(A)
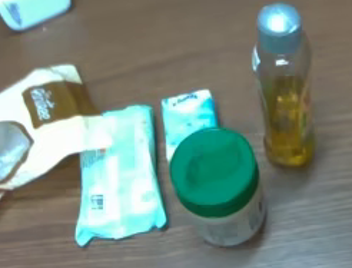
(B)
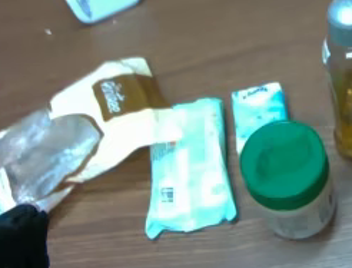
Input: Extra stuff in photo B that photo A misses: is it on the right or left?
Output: Left
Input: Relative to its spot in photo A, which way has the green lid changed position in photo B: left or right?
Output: Right
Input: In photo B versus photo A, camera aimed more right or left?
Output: Left
